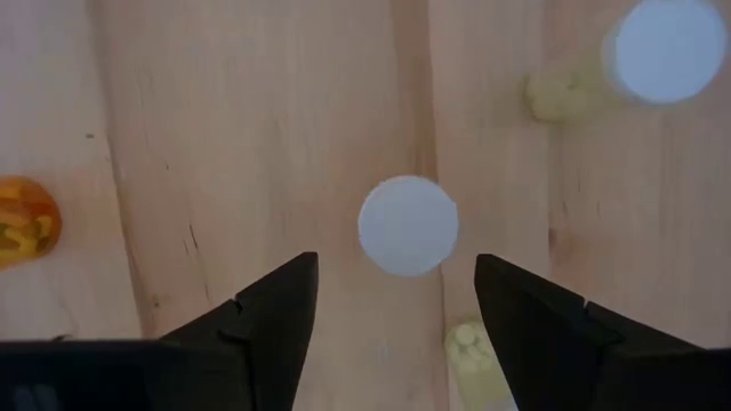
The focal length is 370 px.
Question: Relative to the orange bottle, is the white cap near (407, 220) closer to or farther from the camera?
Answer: Closer

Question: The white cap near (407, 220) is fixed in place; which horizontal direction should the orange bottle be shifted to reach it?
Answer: Right

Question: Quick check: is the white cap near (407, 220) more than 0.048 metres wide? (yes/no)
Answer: No

